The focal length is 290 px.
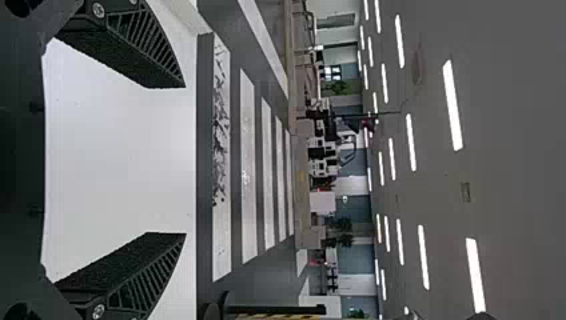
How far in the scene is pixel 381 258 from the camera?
39.490ft

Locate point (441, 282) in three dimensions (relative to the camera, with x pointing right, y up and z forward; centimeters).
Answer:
(265.0, -213.1, 496.4)

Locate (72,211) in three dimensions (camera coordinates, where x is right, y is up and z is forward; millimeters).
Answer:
(-272, -67, 363)

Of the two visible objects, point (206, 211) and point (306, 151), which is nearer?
point (206, 211)

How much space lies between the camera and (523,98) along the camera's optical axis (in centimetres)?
253.8

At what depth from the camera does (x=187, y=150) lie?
2.096 ft

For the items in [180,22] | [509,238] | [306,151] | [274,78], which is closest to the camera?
[180,22]

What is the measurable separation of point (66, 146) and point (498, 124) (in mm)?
3579

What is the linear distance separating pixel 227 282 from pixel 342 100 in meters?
12.513

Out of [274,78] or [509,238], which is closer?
[509,238]

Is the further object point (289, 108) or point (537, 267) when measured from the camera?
point (289, 108)

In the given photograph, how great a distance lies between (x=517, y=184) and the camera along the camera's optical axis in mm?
2707

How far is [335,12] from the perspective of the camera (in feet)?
41.357

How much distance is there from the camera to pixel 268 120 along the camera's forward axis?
4.783 metres

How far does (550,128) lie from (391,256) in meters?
8.335

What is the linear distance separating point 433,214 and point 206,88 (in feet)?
15.136

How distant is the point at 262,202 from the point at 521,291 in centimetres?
295.2

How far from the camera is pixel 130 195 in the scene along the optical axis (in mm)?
459

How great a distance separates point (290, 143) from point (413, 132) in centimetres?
267.8

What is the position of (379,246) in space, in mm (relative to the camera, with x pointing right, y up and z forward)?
(3962, -3757, 12428)

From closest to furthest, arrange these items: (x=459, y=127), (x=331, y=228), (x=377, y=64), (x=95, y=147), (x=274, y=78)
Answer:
(x=95, y=147) < (x=459, y=127) < (x=274, y=78) < (x=377, y=64) < (x=331, y=228)

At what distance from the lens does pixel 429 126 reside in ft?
16.992

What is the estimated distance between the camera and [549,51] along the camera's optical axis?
7.299ft
